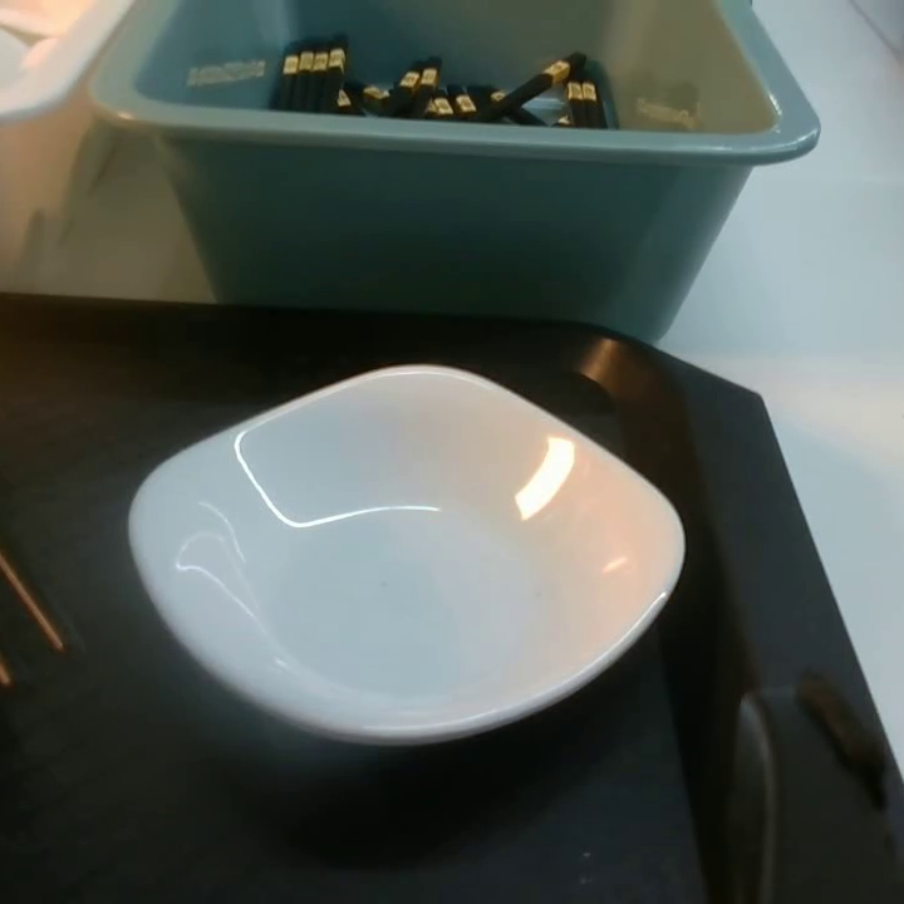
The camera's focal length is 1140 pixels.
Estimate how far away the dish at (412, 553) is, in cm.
29.8
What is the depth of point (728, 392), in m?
0.346
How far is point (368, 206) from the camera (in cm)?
36.5
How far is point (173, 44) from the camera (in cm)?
41.4
